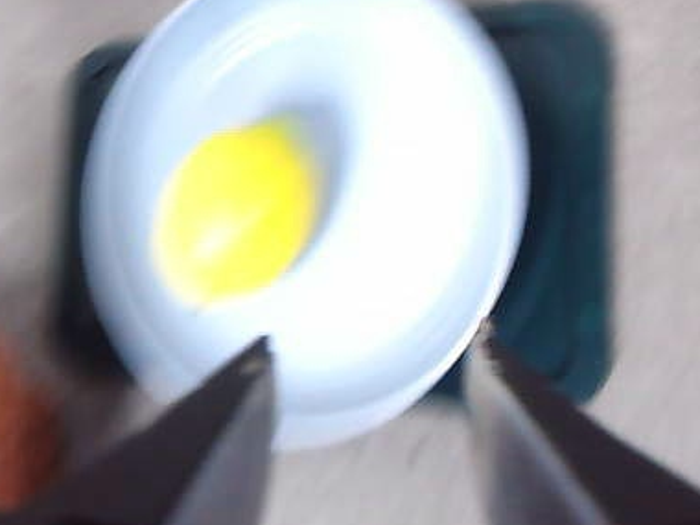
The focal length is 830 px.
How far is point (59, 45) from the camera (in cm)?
43.3
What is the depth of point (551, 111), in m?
0.31
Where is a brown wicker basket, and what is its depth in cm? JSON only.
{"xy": [0, 437], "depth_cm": 33.8}
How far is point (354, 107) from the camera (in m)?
0.34
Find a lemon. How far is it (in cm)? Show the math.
Position in the image: (238, 203)
Opposite edges: (153, 235), (320, 189)
Size in the image = √((320 − 153)² + (235 − 189)²) = 173 px
Actual size ≈ 6.8 cm
Depth = focal length × actual size / size in the image = 830 × 6.8 / 173 = 32.6 cm
